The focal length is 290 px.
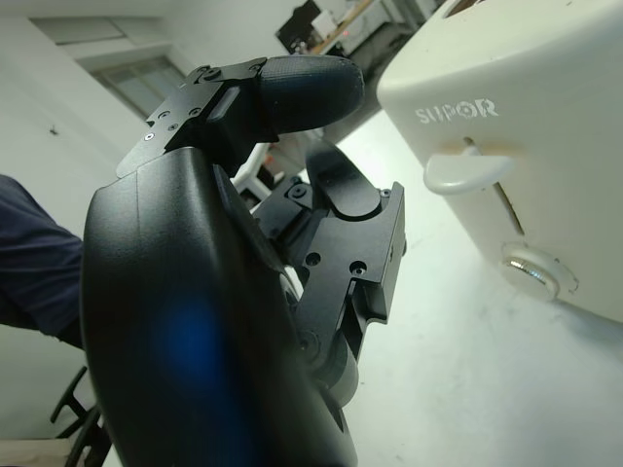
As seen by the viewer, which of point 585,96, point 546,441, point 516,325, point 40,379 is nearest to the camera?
point 585,96

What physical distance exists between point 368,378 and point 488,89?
0.720ft

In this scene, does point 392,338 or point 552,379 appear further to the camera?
point 392,338

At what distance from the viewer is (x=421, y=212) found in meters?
0.319

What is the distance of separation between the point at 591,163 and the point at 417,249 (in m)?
0.203

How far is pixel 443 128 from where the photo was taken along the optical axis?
125mm

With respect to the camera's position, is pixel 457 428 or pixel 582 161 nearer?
pixel 582 161

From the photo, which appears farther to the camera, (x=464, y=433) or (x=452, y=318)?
(x=452, y=318)

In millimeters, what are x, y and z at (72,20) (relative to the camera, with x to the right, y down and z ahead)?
(-2169, -1926, 2647)

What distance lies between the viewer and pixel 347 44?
3189 mm

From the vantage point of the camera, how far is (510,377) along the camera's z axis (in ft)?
0.549

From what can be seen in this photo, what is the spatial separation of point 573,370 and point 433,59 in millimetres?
173

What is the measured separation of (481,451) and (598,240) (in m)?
0.125

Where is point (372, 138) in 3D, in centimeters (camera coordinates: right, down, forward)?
(13.4, -16.7, 55.6)

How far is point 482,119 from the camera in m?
0.106

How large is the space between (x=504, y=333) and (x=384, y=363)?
90 mm

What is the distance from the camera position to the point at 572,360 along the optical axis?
0.498 ft

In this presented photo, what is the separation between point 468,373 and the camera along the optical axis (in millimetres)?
185

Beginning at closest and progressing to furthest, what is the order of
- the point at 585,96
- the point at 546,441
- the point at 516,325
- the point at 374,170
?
the point at 585,96, the point at 546,441, the point at 516,325, the point at 374,170

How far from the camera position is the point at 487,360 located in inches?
7.16

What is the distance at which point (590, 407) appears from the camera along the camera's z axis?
13.4 cm

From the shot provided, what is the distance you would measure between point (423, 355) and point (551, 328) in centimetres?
8.1

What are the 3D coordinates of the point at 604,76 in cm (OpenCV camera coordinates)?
(7.9, -3.9, 7.3)
